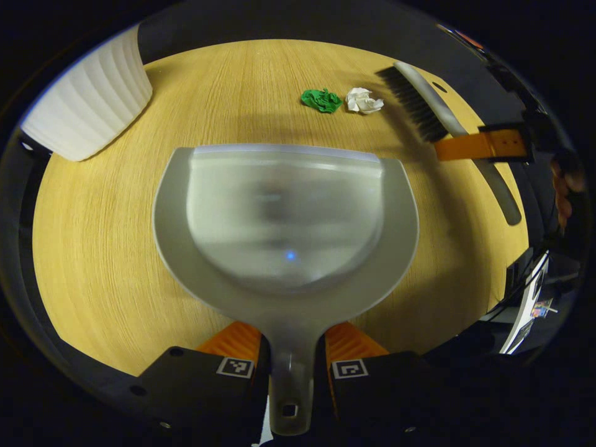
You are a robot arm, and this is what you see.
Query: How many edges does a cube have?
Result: 12 edges
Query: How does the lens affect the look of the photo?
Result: The wide-angle lens makes the scene look curved, with dark areas around the edges.
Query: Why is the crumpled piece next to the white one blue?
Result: It's green, not blue.
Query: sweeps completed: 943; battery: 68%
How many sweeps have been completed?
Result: 943 sweeps
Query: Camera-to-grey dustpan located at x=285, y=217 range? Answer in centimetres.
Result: Around 16.2cm
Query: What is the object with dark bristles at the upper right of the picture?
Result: A brush
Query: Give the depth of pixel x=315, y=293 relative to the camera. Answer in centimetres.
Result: Around 14.4cm
